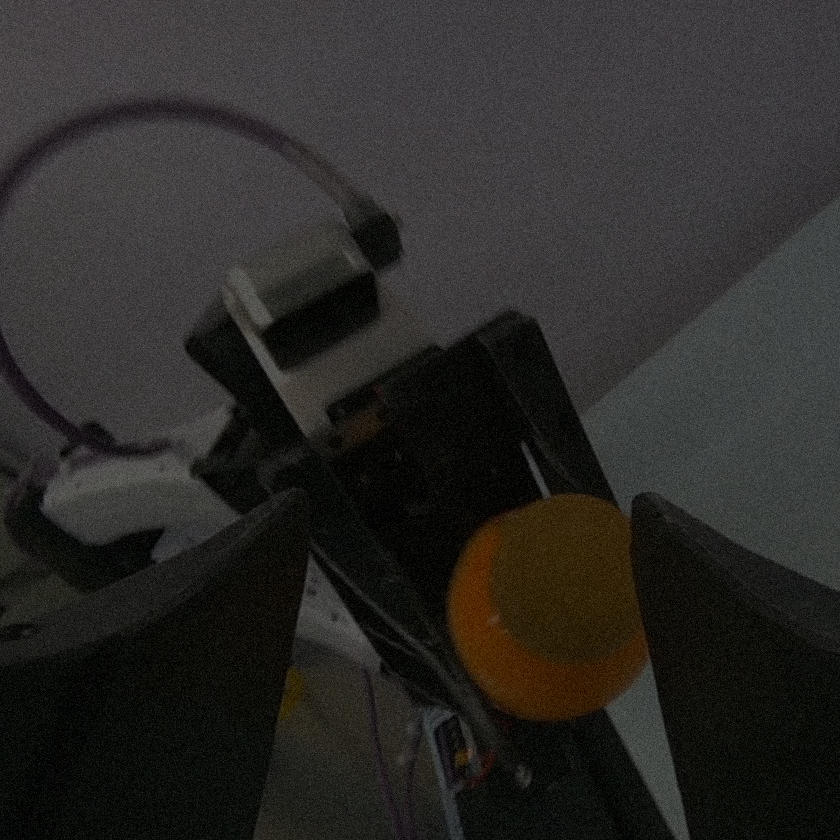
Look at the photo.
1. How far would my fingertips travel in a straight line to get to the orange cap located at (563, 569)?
~1.7 inches
